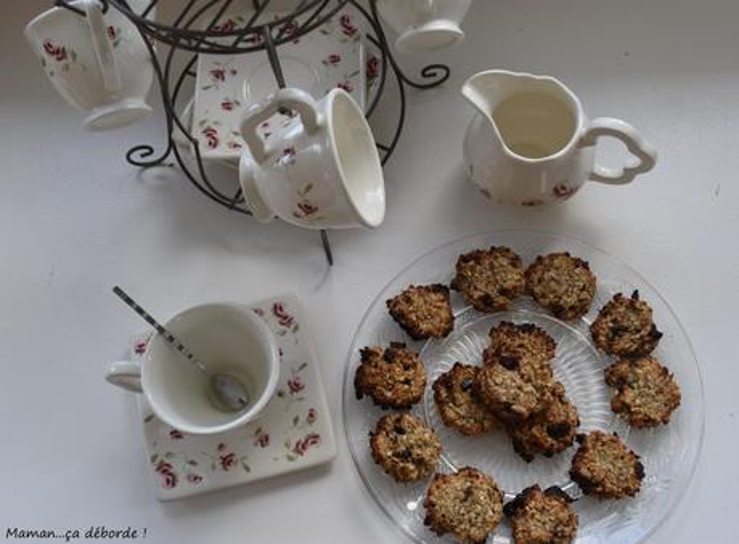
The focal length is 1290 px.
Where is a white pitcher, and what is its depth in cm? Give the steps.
Pixel: (538, 140)
Edge pixels: (471, 122), (649, 169)
Span in the image = √((649 - 471)² + (169 - 122)²) = 184 px
True span ≈ 13.1 cm
Distance from the camera = focal length × true span / span in the image = 1290 × 13.1 / 184 = 91.8 cm
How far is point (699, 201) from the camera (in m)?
0.975
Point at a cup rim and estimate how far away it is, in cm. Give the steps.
Pixel: (338, 162)
Edge pixels: (336, 89), (373, 227)
Span in the image = √((373 - 336)² + (227 - 89)²) = 143 px
True span ≈ 8.8 cm
Distance from the camera = focal length × true span / span in the image = 1290 × 8.8 / 143 = 79.4 cm
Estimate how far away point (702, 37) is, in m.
1.013
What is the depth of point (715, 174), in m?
0.980
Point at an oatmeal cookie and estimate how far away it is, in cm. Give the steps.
Pixel: (547, 427)
Edge pixels: (519, 454), (571, 401)
Span in the image = √((571 - 519)² + (454 - 401)²) = 74 px
True span ≈ 5.1 cm
Distance from the camera = focal length × true span / span in the image = 1290 × 5.1 / 74 = 88.9 cm
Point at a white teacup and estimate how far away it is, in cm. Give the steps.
Pixel: (219, 353)
Edge pixels: (114, 384), (275, 344)
Span in the image = √((275 - 114)² + (384 - 344)²) = 166 px
True span ≈ 11.5 cm
Distance from the camera = focal length × true span / span in the image = 1290 × 11.5 / 166 = 89.4 cm
